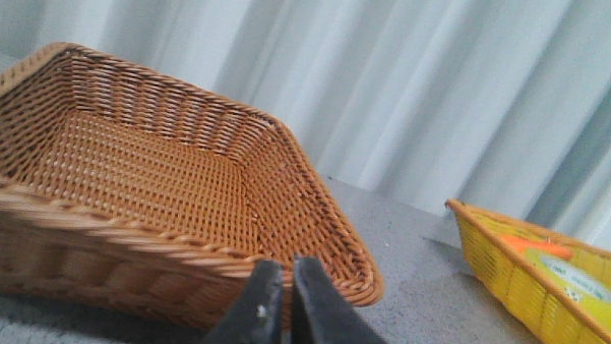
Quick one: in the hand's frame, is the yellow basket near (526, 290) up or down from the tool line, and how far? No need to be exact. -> down by 0.18 m
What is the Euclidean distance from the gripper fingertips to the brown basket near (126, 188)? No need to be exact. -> 0.28 m
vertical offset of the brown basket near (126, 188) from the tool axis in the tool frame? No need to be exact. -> down by 0.07 m
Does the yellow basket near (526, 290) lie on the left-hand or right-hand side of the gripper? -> right
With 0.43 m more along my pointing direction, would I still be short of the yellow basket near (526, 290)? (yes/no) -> no
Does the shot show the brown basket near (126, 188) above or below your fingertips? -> above
